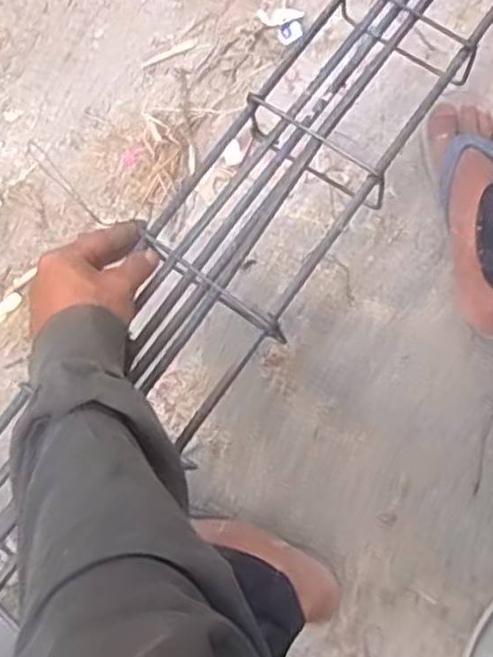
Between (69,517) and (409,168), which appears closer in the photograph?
(69,517)

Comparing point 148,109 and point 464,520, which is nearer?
point 464,520

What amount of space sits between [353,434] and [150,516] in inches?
16.57

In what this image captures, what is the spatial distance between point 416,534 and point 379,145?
0.414 m

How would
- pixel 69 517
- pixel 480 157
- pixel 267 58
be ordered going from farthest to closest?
pixel 267 58
pixel 480 157
pixel 69 517

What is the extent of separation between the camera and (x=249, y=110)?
0.605 metres

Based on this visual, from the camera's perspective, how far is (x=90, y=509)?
14.07 inches

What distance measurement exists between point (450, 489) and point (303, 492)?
0.473ft

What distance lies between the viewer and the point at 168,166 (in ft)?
2.617

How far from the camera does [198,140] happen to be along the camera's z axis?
0.810m

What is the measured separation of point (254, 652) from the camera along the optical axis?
1.099 ft

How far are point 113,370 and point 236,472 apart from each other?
1.026ft

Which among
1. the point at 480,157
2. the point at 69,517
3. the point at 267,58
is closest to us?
the point at 69,517

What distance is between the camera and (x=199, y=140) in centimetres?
81.0

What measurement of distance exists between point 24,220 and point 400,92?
465 mm

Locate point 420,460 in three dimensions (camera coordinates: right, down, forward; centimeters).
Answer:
(17.5, 12.9, 73.8)

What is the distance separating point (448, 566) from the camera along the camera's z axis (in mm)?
717

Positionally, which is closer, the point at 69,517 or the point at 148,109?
the point at 69,517

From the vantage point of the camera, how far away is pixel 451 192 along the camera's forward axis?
72.2 centimetres

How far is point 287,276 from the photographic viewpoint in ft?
2.570

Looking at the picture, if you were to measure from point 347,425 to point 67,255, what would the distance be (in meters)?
0.362

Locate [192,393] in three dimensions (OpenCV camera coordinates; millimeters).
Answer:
(-56, 64, 766)

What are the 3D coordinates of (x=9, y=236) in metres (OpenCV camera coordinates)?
(-0.268, -0.107, 0.807)
